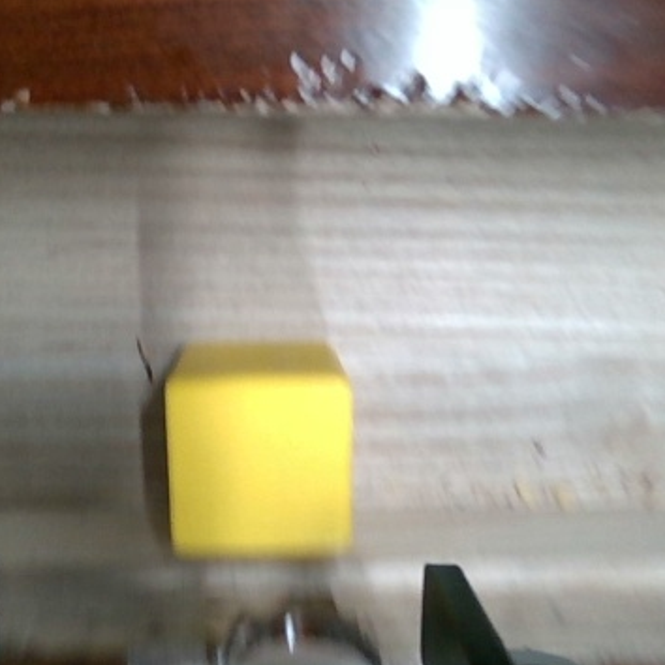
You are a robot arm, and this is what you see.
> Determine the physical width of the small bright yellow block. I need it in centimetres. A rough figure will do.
5
